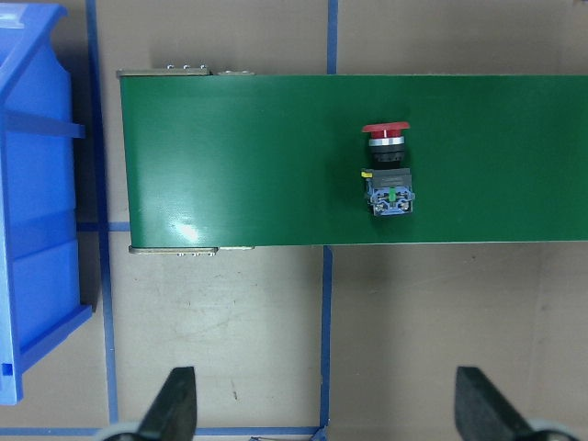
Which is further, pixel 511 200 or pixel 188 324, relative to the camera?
pixel 188 324

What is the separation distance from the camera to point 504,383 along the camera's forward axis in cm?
49.2

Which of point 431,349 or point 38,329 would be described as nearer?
point 38,329

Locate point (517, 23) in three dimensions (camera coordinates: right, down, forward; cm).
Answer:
(22.6, -20.3, 43.3)

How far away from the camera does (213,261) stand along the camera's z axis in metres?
0.461

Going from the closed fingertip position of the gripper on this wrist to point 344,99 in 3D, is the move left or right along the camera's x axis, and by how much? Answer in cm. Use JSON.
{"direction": "right", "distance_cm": 2.9}

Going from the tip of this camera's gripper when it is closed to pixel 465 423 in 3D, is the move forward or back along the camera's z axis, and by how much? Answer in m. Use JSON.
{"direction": "back", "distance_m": 0.023}

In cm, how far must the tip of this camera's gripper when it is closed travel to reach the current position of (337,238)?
23.5

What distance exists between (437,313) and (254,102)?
0.993 ft

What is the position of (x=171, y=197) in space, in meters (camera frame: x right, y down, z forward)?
(-0.112, -0.023, 0.381)

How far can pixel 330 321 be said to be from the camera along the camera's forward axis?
474mm

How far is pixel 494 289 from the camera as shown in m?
0.474

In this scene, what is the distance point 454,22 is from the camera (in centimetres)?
43.1

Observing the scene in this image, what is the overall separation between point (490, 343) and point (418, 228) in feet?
0.637

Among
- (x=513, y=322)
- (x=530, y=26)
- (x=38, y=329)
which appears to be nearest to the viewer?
(x=38, y=329)

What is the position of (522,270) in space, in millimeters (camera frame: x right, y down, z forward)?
(250, 54, 472)

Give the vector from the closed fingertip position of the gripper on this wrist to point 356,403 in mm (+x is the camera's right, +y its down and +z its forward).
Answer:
(56, 151, 330)

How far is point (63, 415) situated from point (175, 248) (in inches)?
10.55

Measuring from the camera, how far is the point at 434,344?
48.2cm

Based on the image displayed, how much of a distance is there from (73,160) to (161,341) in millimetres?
214

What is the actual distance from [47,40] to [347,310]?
39.1cm

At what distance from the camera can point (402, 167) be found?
15.05 inches

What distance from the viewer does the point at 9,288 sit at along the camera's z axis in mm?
321

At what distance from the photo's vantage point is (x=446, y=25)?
1.414 feet

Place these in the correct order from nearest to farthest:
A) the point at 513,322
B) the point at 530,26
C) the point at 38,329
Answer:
the point at 38,329 < the point at 530,26 < the point at 513,322

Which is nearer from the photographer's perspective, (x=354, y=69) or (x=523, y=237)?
(x=523, y=237)

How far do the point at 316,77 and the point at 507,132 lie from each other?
0.583 ft
